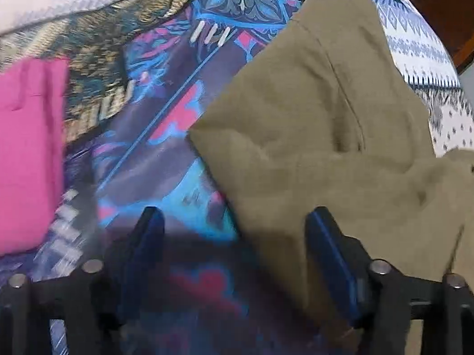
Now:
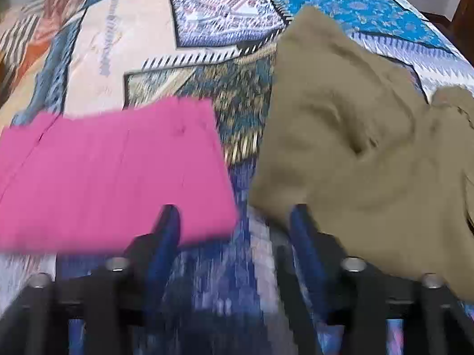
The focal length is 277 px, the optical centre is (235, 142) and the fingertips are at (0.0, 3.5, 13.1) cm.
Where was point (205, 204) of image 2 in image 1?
[25, 206]
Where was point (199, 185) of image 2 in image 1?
[22, 179]
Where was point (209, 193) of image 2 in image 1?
[30, 190]
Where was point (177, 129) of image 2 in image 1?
[15, 104]
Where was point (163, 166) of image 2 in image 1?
out of view
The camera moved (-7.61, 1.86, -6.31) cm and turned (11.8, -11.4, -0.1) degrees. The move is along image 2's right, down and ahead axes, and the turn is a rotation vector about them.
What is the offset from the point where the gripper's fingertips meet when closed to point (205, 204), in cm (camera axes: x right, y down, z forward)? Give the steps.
Match in image 1: (25, 206)
Lens distortion: too large to triangulate
Estimated depth ≈ 20.4 cm
Right of the camera ≈ -2.3 cm
Down from the camera ≈ 4.7 cm
Offset = (right, down, depth) - fingertips = (-2.3, 4.7, 20.4) - (0.0, 3.5, 13.1) = (-2.3, 1.2, 7.3) cm
Between the fingers? no
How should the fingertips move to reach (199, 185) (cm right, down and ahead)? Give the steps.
Match in image 1: (22, 179)
Lens distortion: too large to triangulate
Estimated depth ≈ 21.5 cm
Right of the camera = (x - centre x) × depth / focal length = (199 - 235) × 21.5 / 277 = -2.8 cm
Down from the camera = (y - centre y) × depth / focal length = (185 - 142) × 21.5 / 277 = 3.3 cm
Offset = (right, down, depth) - fingertips = (-2.8, 3.3, 21.5) - (0.0, 3.5, 13.1) = (-2.8, -0.2, 8.4) cm
Between the fingers? no
